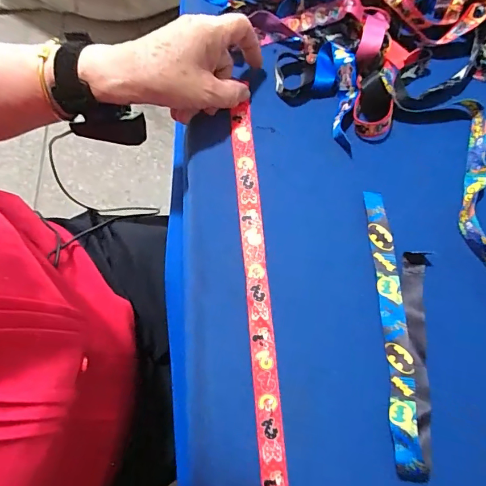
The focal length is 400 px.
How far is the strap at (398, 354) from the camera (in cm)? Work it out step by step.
Edge pixels: (382, 197), (414, 481)
Real span ~ 23.7 cm
Span in the image = sqrt((414 - 382)**2 + (481 - 197)**2) = 286 px
Distance from the camera = focal length * real span / span in the image = 400 * 23.7 / 286 = 33.1 cm
